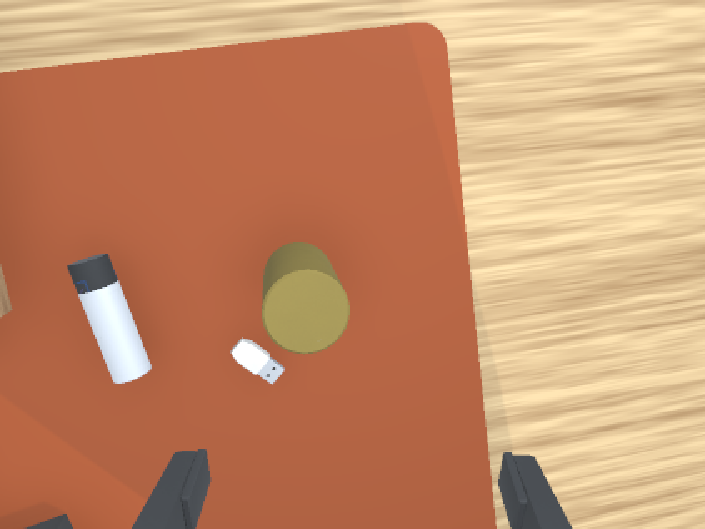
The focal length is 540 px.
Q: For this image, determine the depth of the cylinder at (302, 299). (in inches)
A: I'd say 9.8 in.
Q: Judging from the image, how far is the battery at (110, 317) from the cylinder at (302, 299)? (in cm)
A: Straight line: 11.7 cm.
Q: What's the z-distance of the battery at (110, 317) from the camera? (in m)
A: 0.295 m or so.
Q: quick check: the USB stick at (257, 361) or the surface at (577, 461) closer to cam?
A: The USB stick at (257, 361), it seems.
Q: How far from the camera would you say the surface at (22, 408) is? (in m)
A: Its depth is about 0.319 m.
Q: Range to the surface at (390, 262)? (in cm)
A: 33.2 cm or so.
